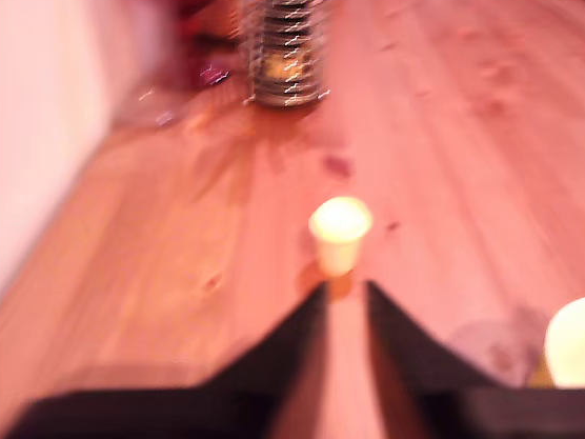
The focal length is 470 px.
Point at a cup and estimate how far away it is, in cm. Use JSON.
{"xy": [340, 223], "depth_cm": 29.9}
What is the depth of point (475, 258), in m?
0.34
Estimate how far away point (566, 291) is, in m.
0.32
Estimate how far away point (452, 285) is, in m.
0.32
